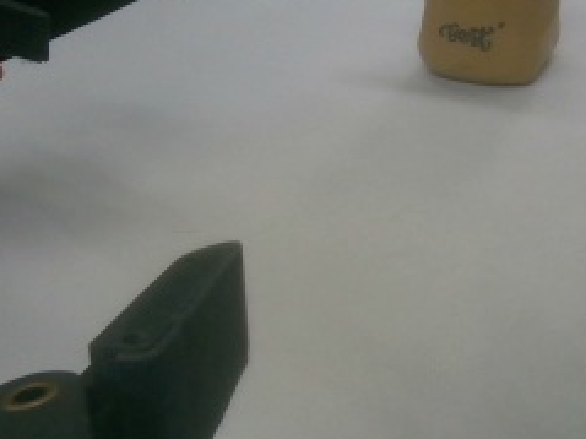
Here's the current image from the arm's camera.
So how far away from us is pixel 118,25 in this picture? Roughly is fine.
52 cm.

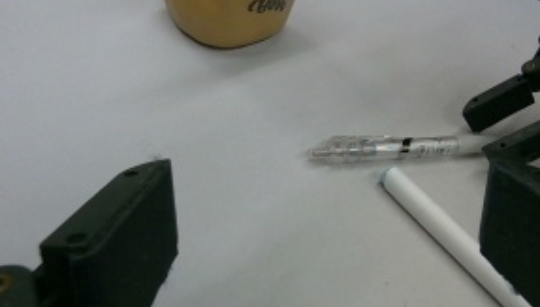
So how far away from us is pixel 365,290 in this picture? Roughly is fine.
17 cm.

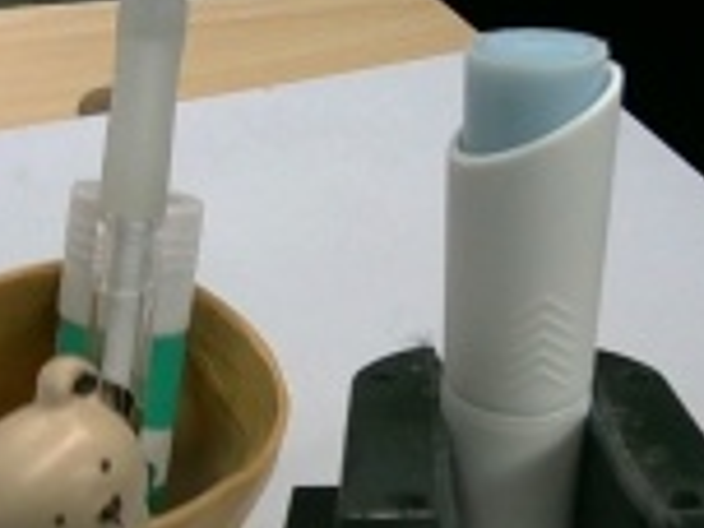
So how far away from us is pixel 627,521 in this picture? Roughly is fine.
8 cm.

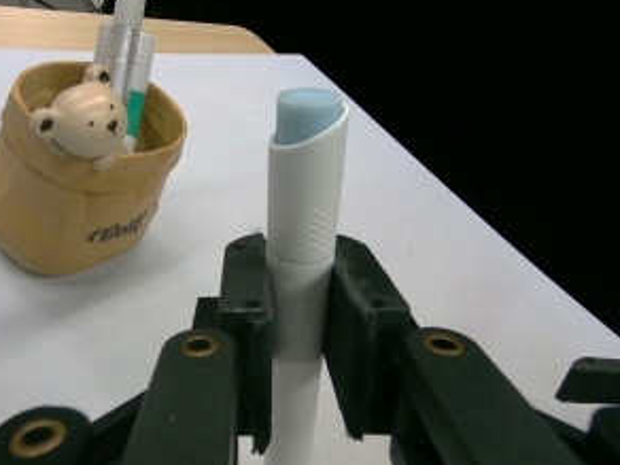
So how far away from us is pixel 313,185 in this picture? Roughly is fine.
8 cm.

